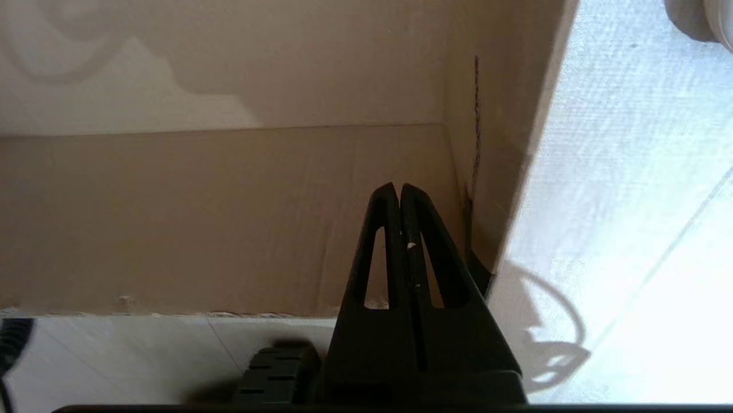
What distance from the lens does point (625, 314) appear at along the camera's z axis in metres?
0.346

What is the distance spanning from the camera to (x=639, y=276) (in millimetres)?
307

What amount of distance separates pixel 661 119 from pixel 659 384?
39.2 centimetres

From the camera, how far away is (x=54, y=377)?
0.547 meters

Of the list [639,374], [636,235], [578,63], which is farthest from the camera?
[639,374]

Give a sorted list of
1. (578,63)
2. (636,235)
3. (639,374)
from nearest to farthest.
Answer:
(578,63) → (636,235) → (639,374)

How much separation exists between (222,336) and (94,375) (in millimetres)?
278

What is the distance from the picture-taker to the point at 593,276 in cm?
31.0

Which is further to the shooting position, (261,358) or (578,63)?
(261,358)

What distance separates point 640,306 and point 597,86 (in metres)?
0.242

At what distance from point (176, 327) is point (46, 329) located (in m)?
0.167

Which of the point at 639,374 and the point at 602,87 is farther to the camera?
the point at 639,374

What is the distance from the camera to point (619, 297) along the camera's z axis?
32.8 centimetres

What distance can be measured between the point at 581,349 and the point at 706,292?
0.128m

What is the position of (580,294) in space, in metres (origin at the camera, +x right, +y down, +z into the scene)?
(0.189, 0.077, 0.329)

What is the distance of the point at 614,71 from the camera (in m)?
0.192

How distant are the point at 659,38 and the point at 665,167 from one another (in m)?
0.091

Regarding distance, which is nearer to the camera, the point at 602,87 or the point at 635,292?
the point at 602,87

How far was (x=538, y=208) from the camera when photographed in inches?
10.28

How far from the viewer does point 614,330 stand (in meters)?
0.365

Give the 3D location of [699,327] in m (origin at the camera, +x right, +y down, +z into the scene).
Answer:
(0.319, 0.115, 0.354)

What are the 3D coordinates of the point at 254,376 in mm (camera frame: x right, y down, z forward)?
(-107, 158, 345)

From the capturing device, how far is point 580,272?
307mm
